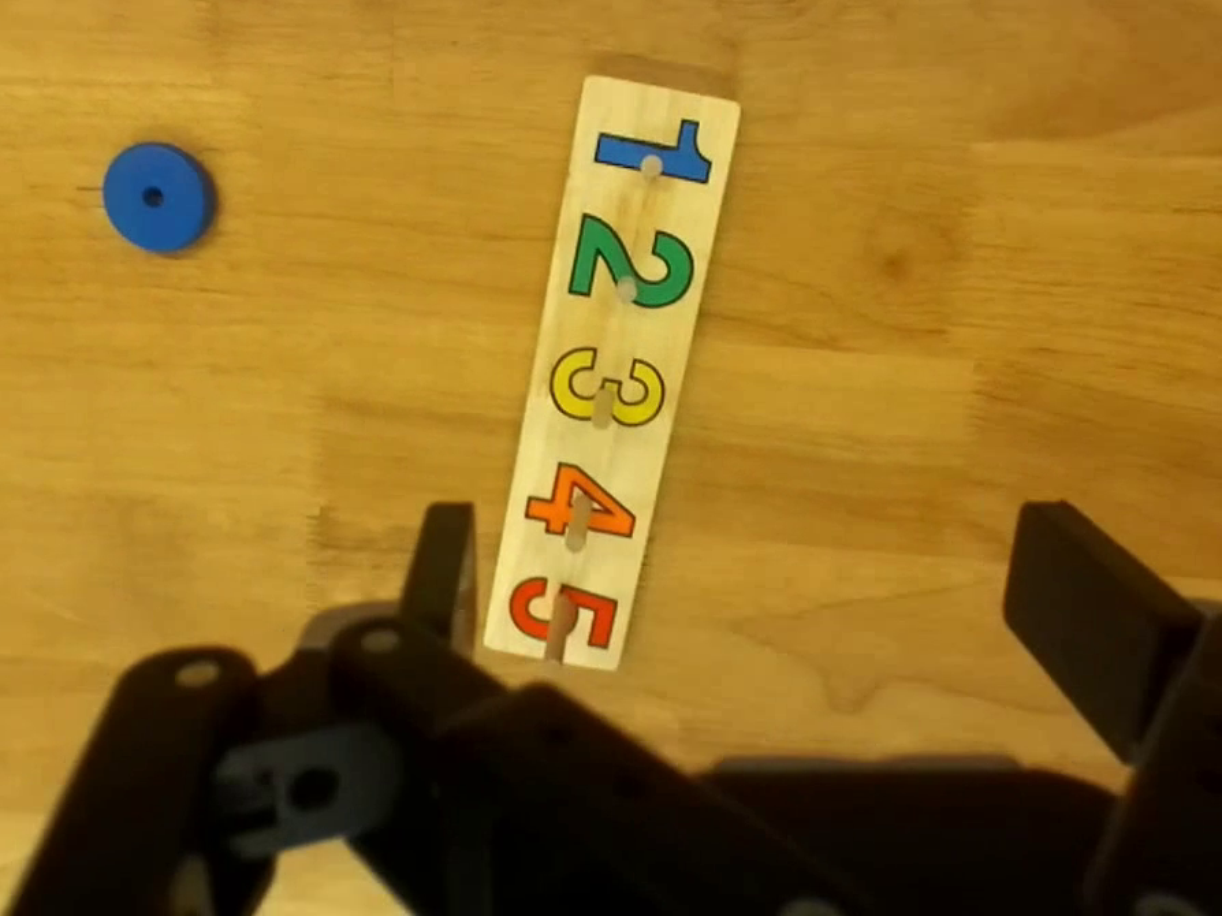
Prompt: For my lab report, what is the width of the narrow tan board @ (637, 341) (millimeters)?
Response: Looks like 55 millimeters.

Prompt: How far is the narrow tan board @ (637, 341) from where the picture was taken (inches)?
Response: Somewhere near 14 inches.

